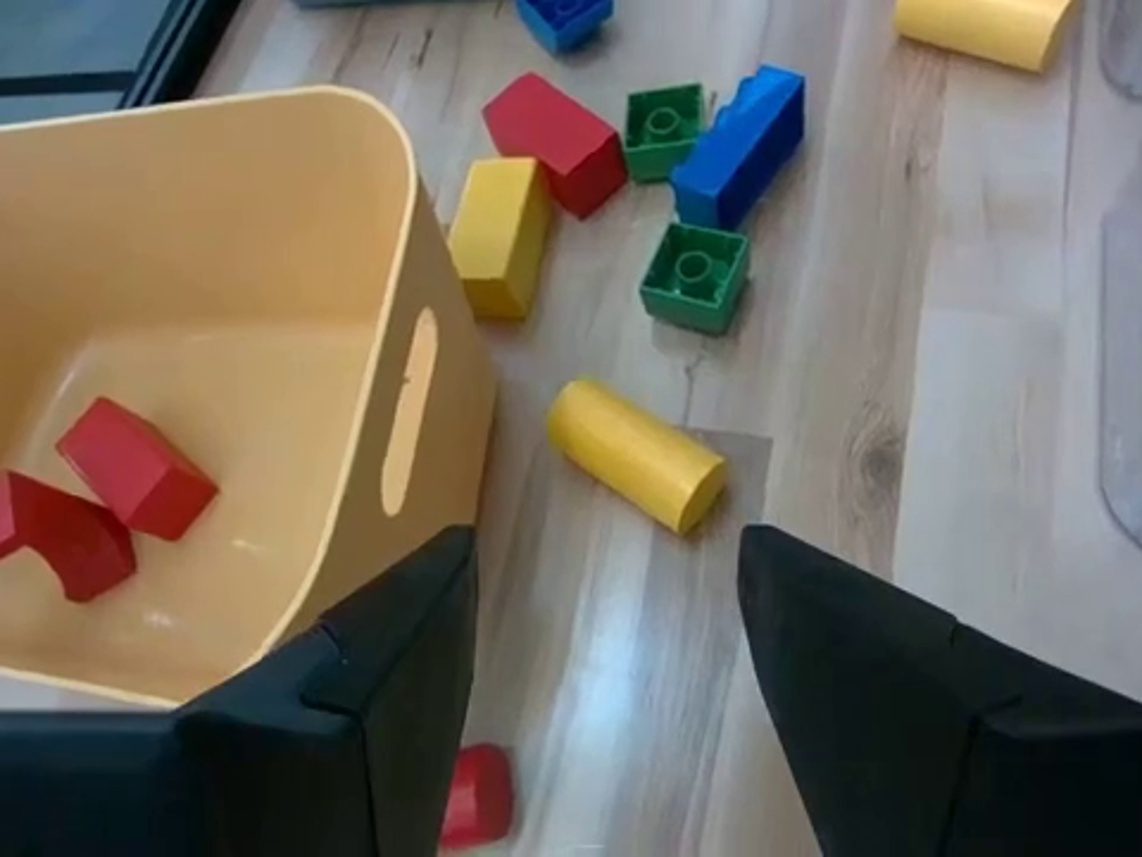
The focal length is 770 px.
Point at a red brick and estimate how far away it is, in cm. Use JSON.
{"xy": [557, 144], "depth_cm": 32.4}
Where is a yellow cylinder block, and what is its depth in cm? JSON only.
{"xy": [636, 458], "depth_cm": 26.3}
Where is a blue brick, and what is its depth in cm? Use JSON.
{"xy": [741, 144], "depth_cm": 29.4}
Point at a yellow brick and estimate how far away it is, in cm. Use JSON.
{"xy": [498, 234], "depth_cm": 31.4}
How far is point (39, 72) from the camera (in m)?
2.337
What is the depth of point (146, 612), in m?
0.320
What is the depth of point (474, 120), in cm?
38.7
